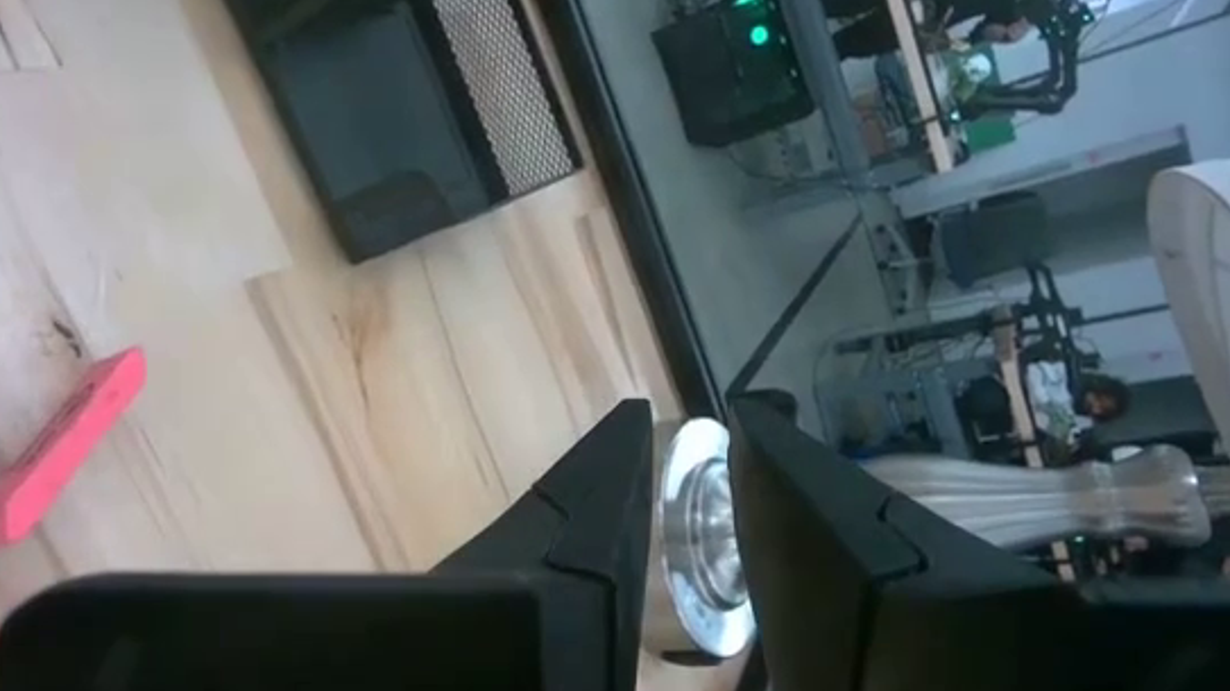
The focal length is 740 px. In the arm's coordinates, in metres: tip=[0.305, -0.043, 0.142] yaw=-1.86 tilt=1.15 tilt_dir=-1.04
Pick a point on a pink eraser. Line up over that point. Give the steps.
Pink eraser: pixel (21, 495)
Spot straight below the gripper: (140, 486)
Gap right in the image ≈ -0.033 m
Gap up in the image ≈ -0.006 m
Image right, in the arm's axes = (cos(yaw), sin(yaw)) = (cos(-1.86), sin(-1.86)) = (-0.285, -0.958)
Image up, in the arm's axes = (-sin(yaw), cos(yaw)) = (0.958, -0.285)
Move = gap right × image right + gap up × image up = -0.033 × (-0.285, -0.958) + (-0.006) × (0.958, -0.285) = (0.004, 0.033) m
Target = tip + move = (0.305, -0.043) + (0.004, 0.033) = (0.309, -0.010) m
Length of the move = √(0.004² + 0.033²) = 0.033 m
Lined up before the move (within 0.02 m)? 0.033 ≥ 0.02, so no
